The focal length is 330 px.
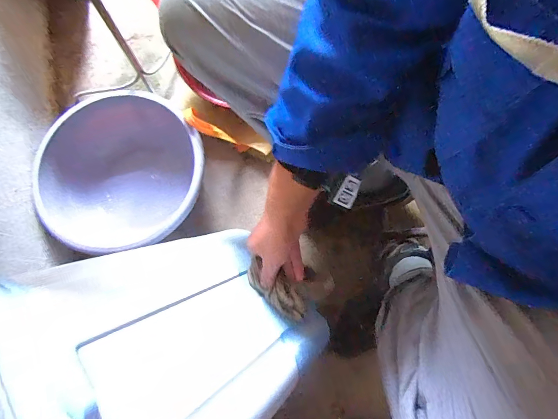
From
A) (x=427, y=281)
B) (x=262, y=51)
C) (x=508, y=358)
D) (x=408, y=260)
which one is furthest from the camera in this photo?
(x=408, y=260)

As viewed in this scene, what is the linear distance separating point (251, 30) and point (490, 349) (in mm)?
443

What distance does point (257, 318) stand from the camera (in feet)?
1.61

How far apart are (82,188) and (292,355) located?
0.63 metres

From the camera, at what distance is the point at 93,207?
0.79 metres

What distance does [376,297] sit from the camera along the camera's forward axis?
71.0cm

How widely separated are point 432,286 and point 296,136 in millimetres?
370

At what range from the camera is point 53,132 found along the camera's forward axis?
730mm

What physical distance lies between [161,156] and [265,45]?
1.720 ft

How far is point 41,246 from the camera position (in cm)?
69.4

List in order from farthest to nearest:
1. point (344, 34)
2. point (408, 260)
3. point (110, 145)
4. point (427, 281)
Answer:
point (110, 145)
point (408, 260)
point (427, 281)
point (344, 34)

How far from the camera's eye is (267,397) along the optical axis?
1.358ft

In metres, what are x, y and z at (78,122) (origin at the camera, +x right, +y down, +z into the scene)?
(-0.455, -0.198, 0.754)

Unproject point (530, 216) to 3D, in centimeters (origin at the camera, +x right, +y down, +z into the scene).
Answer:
(17.2, 0.5, 22.7)

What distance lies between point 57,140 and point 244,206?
445mm

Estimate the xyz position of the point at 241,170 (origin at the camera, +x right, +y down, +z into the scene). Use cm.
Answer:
(-9.5, -9.7, 83.6)

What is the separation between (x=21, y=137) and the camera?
712mm

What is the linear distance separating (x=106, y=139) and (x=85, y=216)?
0.19 m

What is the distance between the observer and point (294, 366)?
1.557 feet

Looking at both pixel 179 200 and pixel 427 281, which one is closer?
pixel 427 281

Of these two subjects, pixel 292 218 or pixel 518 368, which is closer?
pixel 518 368

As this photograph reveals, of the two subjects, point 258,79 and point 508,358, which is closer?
point 508,358

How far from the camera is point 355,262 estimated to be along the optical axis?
773 millimetres
